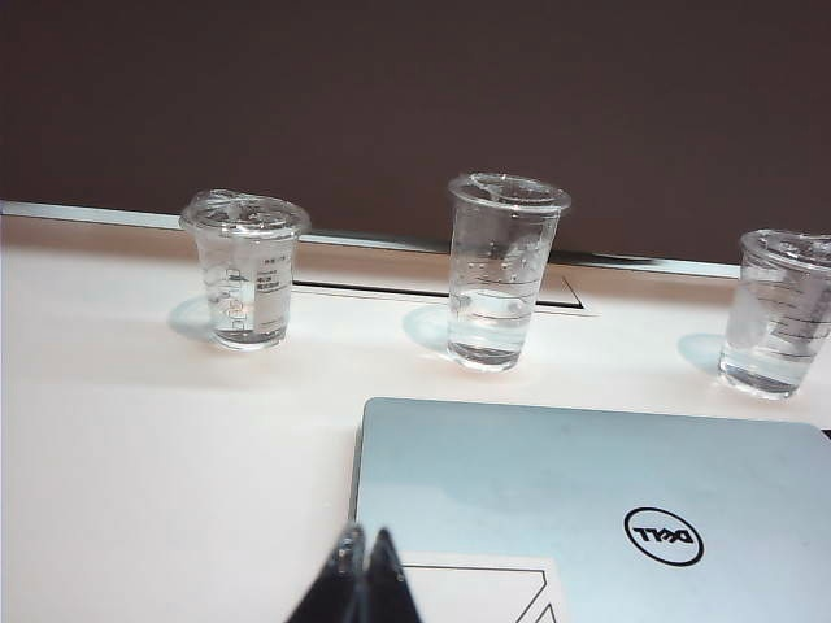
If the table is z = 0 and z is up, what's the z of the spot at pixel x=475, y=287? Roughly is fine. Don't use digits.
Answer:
three inches
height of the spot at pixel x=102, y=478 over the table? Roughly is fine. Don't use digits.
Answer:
zero inches
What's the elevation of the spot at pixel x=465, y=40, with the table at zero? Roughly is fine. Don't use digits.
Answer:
ten inches
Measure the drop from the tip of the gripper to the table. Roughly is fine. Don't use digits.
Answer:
seven inches
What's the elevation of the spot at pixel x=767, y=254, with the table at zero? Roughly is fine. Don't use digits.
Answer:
five inches
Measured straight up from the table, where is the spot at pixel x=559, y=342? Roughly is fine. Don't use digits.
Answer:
zero inches
